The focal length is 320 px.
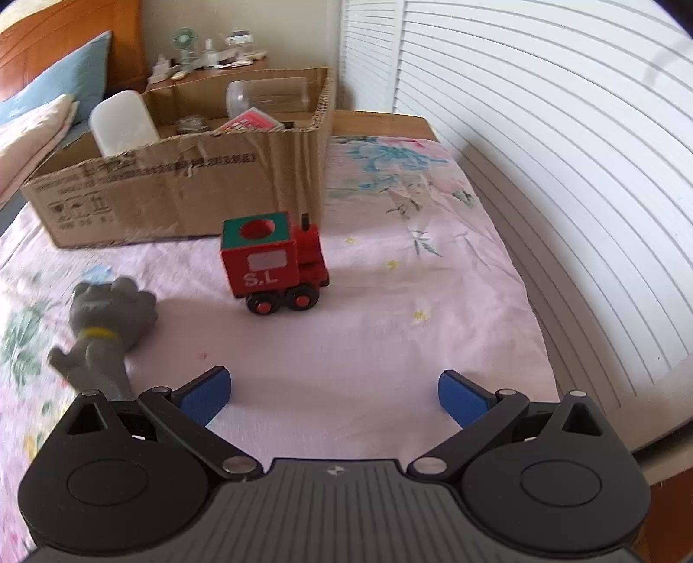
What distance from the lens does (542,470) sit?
0.151ft

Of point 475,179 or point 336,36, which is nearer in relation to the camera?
point 475,179

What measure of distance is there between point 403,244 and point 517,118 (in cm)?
28.0

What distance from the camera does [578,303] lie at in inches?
10.90

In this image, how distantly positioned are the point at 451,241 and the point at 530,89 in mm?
265

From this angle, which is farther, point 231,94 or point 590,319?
point 231,94

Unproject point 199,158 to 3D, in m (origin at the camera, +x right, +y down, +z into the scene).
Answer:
(-0.080, -0.081, 0.166)

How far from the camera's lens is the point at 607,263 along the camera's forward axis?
0.23m

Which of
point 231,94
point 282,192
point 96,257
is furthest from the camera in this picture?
point 231,94

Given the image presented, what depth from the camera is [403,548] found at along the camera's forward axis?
1.37 inches

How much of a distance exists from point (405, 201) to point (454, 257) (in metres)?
0.07

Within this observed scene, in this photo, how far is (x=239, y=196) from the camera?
0.19 meters

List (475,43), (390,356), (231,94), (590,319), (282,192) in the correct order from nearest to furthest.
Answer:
(390,356) < (282,192) < (590,319) < (231,94) < (475,43)

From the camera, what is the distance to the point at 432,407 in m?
0.14

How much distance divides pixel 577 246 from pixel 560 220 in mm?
37

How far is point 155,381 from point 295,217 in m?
0.13

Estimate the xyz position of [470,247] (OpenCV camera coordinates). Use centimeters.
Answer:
(9.4, -3.4, 20.7)

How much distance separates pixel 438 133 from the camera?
51.6cm

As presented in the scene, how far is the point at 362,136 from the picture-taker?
328 millimetres

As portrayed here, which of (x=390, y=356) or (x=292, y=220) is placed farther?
(x=292, y=220)

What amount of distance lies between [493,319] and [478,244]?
0.07 m

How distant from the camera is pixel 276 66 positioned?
1176 millimetres

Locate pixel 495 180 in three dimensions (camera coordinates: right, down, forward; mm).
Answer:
(226, -164, 394)
